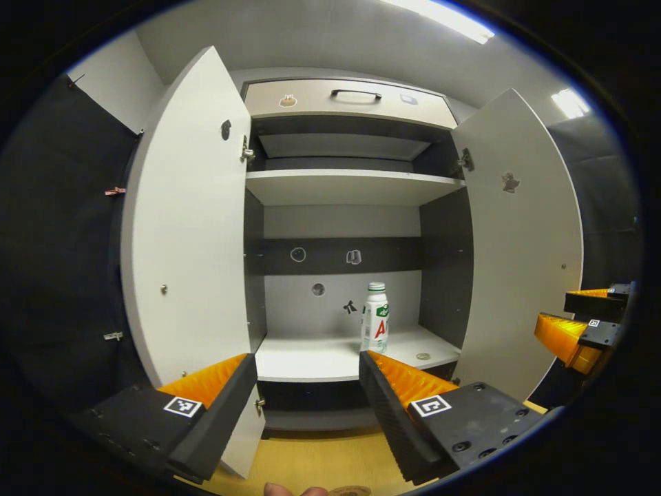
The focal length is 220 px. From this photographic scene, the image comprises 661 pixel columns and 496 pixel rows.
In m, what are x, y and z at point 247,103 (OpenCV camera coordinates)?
(-0.185, -0.395, 0.391)

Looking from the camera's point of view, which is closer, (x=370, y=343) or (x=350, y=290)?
(x=370, y=343)

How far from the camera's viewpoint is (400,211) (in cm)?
71.4

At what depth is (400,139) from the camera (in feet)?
1.758

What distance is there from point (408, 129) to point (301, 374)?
693 mm

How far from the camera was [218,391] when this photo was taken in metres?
0.085

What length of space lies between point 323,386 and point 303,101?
0.910m

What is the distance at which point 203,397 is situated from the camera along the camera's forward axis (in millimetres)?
74

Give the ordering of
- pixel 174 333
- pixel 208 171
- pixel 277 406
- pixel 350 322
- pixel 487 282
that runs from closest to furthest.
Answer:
pixel 174 333
pixel 208 171
pixel 487 282
pixel 277 406
pixel 350 322

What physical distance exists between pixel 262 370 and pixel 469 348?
46.7 centimetres

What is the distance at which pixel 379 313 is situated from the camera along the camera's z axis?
46.8 cm

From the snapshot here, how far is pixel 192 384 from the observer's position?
0.084 m

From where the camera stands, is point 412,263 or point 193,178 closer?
point 193,178

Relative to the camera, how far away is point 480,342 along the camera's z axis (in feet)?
1.152

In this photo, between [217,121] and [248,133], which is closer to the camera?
[217,121]

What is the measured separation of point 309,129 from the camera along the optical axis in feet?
1.553

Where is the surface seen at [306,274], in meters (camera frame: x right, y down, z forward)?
(-0.072, 0.092, 0.665)

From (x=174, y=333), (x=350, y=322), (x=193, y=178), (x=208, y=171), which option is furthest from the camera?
(x=350, y=322)

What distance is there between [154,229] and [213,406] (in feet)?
0.501

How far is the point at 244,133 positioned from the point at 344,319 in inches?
25.37

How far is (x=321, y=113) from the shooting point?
40.3cm

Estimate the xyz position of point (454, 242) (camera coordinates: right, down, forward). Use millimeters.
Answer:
(329, -18, 515)

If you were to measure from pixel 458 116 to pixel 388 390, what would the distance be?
0.641 metres
